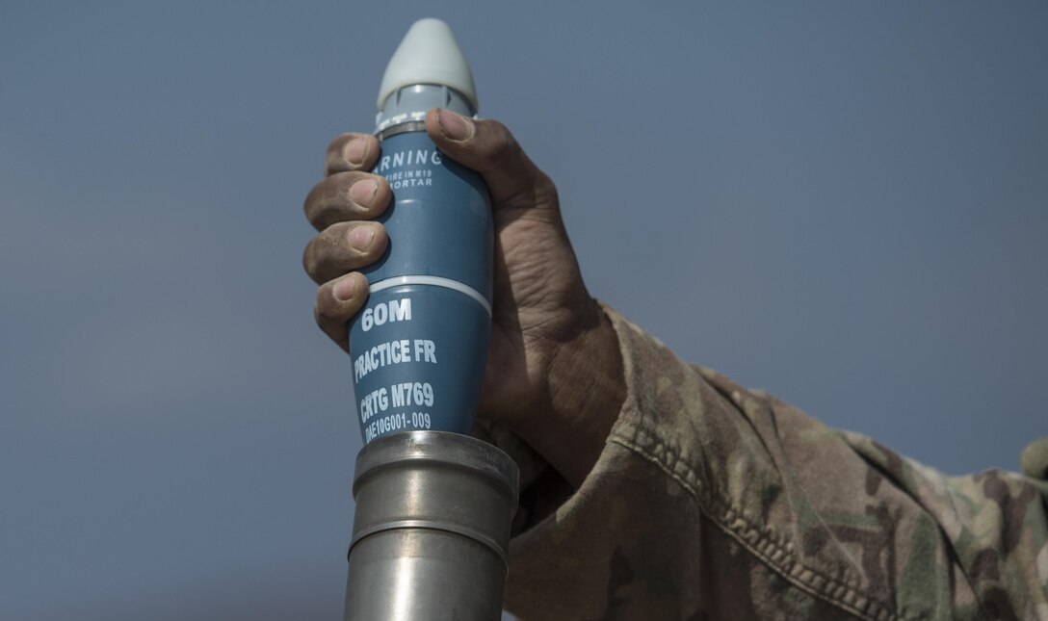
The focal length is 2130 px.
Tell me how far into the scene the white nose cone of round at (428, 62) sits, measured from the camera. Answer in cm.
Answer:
89.3 cm, roughly.
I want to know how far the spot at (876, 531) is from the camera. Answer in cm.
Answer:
108.6 cm.
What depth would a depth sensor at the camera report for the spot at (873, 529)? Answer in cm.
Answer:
About 108.6 cm from the camera.
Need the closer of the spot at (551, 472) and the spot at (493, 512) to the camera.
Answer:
The closer one is the spot at (493, 512).
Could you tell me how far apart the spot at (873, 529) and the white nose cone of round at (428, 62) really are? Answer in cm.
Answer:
About 36.2 cm, straight-line.
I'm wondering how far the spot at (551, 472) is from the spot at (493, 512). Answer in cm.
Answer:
My estimate is 29.0 cm.
